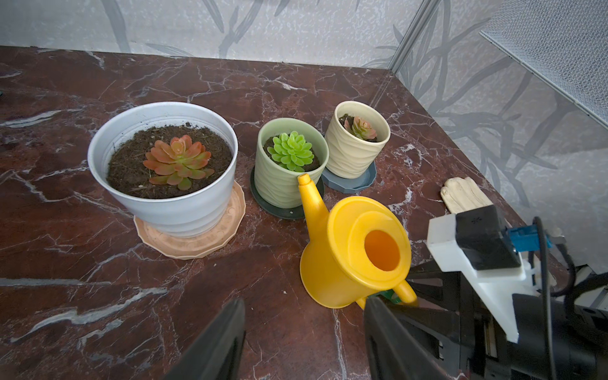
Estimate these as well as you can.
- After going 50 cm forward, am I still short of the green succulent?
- No
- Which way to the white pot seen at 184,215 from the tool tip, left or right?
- Left
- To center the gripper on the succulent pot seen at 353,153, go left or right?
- Right
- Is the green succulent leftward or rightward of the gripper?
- Left
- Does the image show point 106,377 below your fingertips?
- Yes
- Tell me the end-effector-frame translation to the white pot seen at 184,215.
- Left by 11.7 cm, down by 3.0 cm, forward by 11.6 cm
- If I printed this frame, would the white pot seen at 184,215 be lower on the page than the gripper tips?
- No
